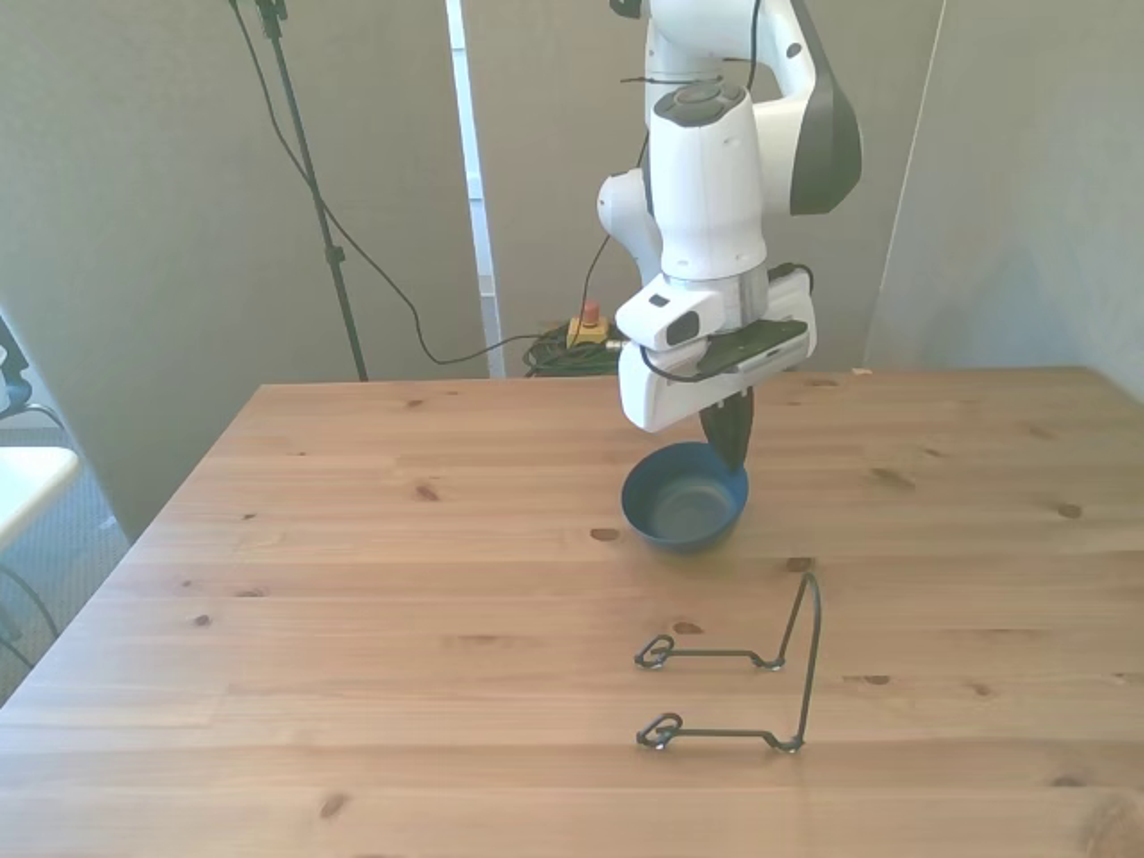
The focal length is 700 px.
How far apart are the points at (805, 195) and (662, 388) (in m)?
0.199
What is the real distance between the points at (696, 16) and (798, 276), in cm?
27.7
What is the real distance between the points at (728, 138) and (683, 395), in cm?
20.9
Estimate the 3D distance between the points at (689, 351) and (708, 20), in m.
0.345
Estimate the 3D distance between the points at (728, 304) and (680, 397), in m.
0.091
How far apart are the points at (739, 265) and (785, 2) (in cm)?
28.3
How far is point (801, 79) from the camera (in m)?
0.603
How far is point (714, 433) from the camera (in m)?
0.663
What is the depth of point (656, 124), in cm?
51.6
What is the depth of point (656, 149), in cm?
51.9
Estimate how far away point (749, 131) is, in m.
0.506
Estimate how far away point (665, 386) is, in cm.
59.3
